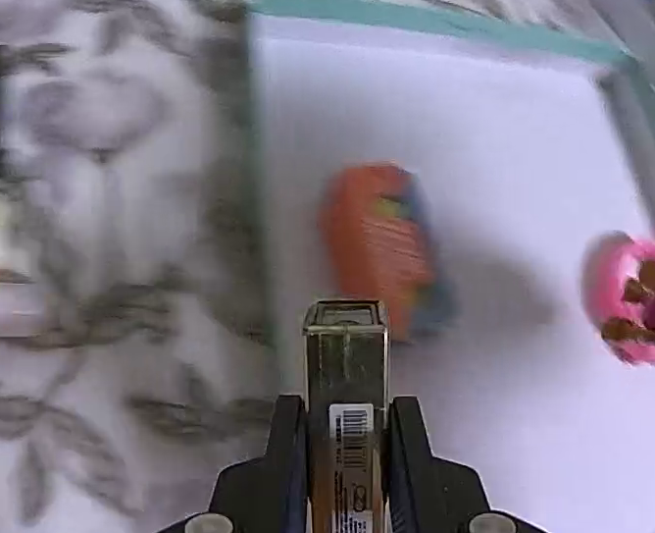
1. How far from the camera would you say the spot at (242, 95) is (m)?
I'd say 0.260 meters.
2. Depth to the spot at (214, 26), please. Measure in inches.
10.7 inches, roughly.
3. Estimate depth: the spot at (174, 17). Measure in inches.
It's about 10.5 inches away.
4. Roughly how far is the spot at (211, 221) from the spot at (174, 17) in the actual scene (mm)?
Straight line: 112 millimeters.
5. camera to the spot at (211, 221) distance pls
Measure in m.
Its depth is about 0.233 meters.
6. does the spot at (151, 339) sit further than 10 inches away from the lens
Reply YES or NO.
NO.
